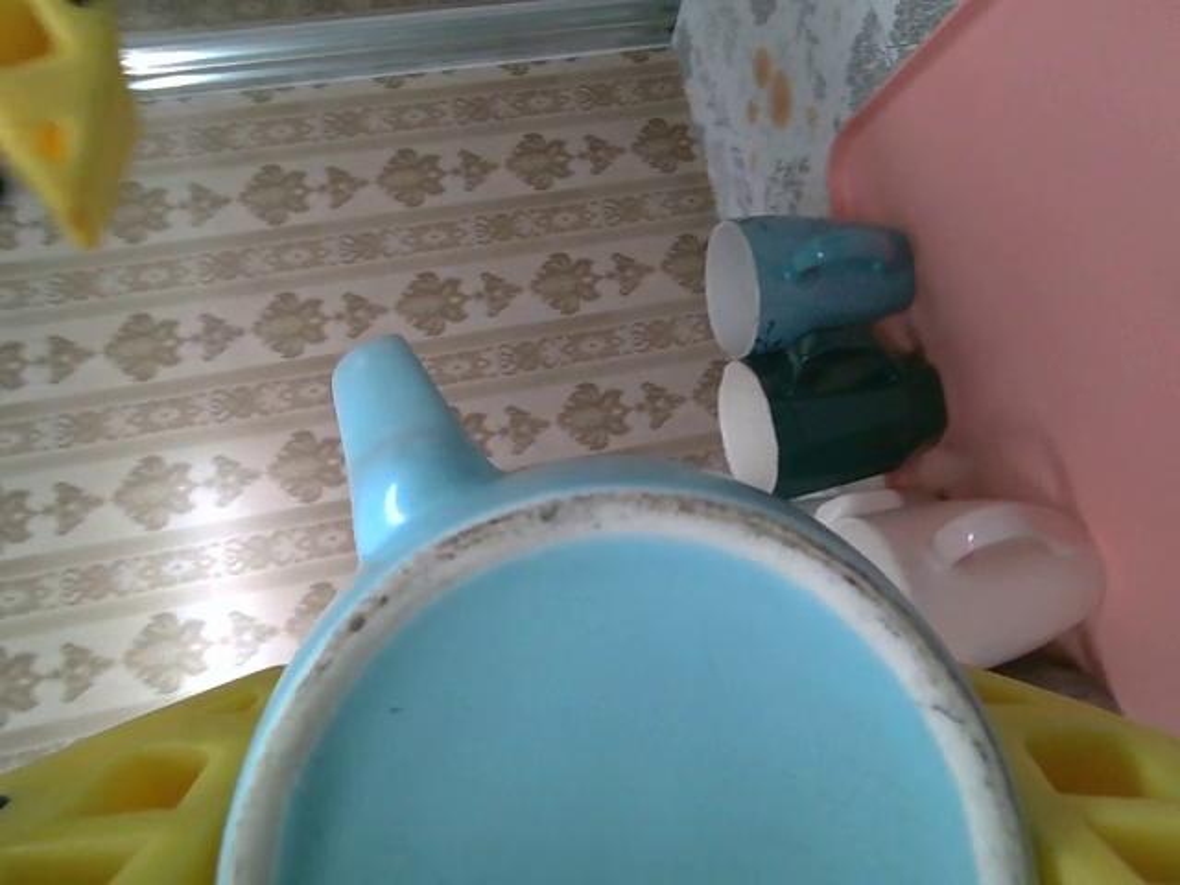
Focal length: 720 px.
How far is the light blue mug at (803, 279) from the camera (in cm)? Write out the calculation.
Physical size ≈ 12.1 cm
Opposite edges: (707, 293), (914, 264)
Apparent size = sqrt((914 - 707)^2 + (293 - 264)^2) = 209 px
Distance = focal length * physical size / apparent size = 720 * 12.1 / 209 = 41.7 cm
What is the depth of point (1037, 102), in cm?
30.7
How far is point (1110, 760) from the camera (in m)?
0.07
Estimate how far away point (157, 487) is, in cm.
64.4
